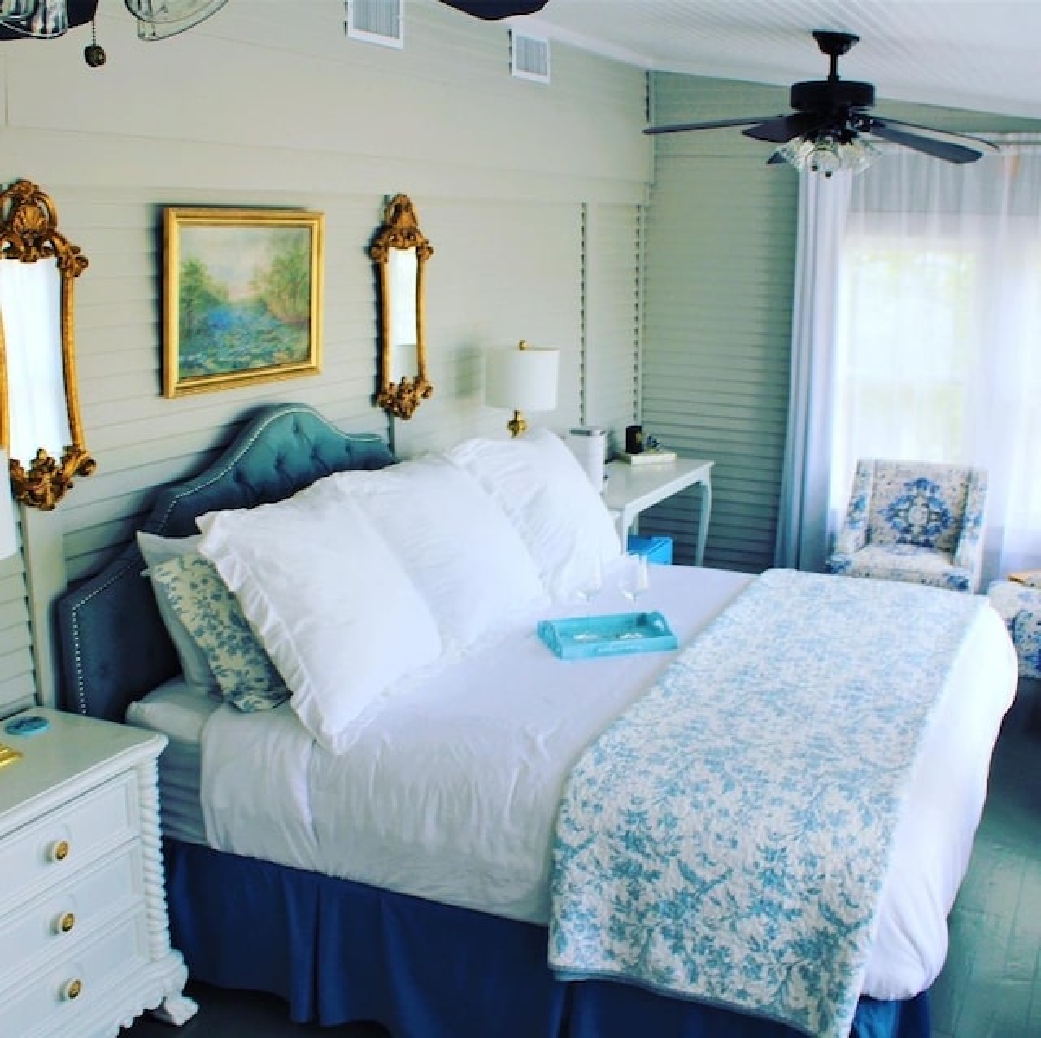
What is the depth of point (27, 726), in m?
3.025
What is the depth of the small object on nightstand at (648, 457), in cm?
612.1
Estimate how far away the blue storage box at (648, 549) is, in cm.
568.4
